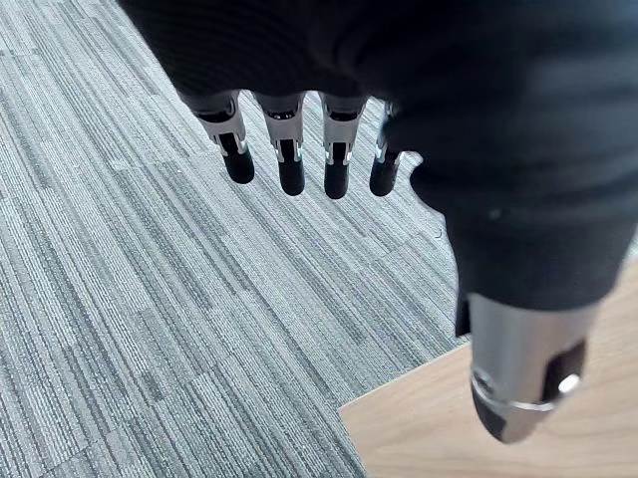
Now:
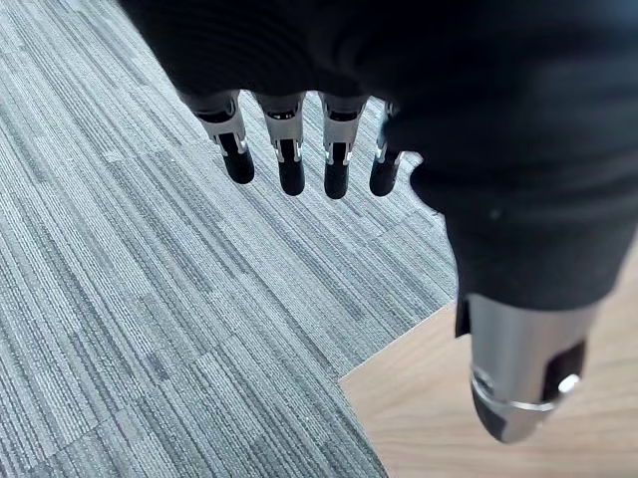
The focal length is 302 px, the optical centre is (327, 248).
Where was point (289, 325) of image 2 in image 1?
[289, 346]
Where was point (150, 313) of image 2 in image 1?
[147, 328]
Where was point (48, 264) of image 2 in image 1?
[46, 273]
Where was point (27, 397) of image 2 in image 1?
[16, 414]
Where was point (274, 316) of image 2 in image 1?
[274, 336]
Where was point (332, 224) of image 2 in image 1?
[336, 243]
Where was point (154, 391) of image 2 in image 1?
[147, 412]
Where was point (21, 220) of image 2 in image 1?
[22, 226]
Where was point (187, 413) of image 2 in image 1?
[181, 437]
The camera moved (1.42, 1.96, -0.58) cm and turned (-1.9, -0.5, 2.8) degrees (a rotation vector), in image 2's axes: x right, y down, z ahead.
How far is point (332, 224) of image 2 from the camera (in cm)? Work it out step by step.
In image 1: (336, 243)
Lens distortion: small
Without the rotation = (336, 243) rotated by (1.9, 0.5, -2.8) degrees = (338, 232)
Disparity in y = 232 - 224 = 8 px, too small to triangulate
Depth ≈ 76.0 cm
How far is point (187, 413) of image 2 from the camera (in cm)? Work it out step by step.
In image 1: (181, 437)
Lens distortion: small
Without the rotation = (181, 437) rotated by (1.9, 0.5, -2.8) degrees = (196, 429)
Disparity in y = 429 - 413 = 16 px
Pixels from centre = 429 - 248 = 181 px
Depth = (focal length · move down - pixels from centre · move ahead) / disparity = (302 · 1.96 - 181 · (-0.58)) / 16 = (591.92 - (-104.98)) / 16 = 696.9 / 16 = 43.6 cm
